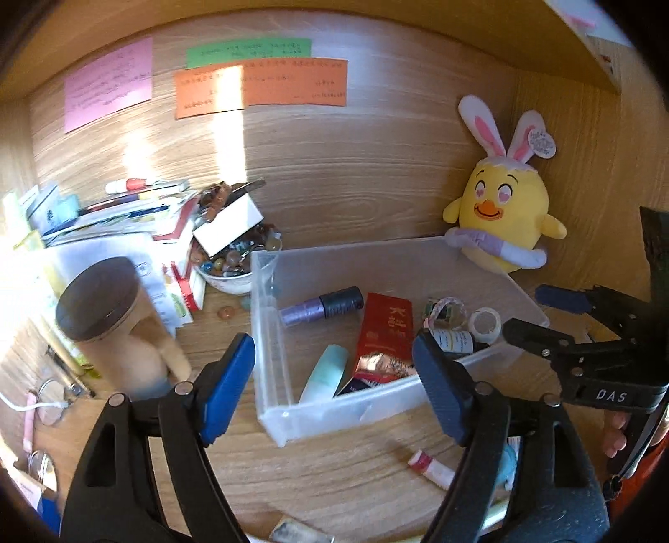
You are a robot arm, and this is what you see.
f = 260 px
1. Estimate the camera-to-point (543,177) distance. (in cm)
29.8
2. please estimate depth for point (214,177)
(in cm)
28.4
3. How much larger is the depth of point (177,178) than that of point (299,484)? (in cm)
12.3
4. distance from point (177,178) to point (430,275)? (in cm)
34.8
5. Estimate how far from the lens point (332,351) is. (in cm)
22.5
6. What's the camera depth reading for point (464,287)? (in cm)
30.7
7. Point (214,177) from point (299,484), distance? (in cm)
33.5
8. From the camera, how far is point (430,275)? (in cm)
31.9
